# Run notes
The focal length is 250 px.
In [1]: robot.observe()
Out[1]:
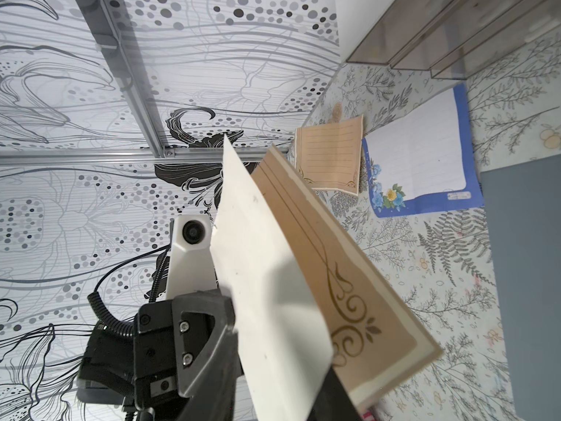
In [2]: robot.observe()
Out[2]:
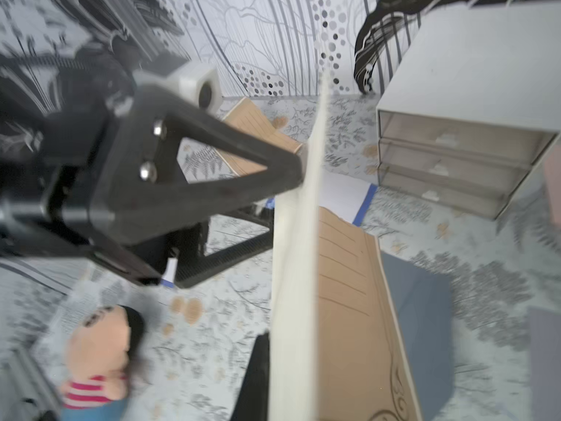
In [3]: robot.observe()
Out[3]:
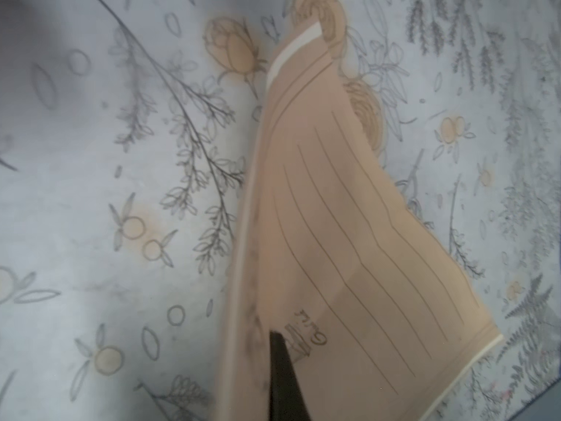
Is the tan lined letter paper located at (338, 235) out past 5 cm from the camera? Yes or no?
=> yes
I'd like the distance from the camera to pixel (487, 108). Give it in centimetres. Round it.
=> Around 15 cm.
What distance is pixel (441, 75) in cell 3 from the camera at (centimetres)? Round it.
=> That's 13 cm.
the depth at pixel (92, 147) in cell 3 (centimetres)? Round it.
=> 7 cm.
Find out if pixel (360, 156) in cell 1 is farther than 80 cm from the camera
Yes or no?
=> no
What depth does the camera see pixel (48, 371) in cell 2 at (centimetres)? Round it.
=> It's 48 cm away.
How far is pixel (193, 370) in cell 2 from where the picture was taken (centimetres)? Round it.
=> Depth: 38 cm.
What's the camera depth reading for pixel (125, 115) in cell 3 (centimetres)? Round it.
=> Roughly 7 cm.
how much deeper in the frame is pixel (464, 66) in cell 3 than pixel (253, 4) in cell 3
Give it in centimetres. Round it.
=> 5 cm farther.
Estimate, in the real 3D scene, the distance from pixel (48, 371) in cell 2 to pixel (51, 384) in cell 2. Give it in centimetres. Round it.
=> Close to 3 cm.
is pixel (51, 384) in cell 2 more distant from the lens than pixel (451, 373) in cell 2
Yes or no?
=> yes
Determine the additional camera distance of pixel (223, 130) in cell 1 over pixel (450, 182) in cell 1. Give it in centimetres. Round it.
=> The gap is 43 cm.
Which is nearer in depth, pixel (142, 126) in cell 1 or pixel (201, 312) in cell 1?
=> The nearer one is pixel (201, 312) in cell 1.
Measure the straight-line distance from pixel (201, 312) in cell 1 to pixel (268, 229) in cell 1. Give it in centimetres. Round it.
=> 11 cm or so.
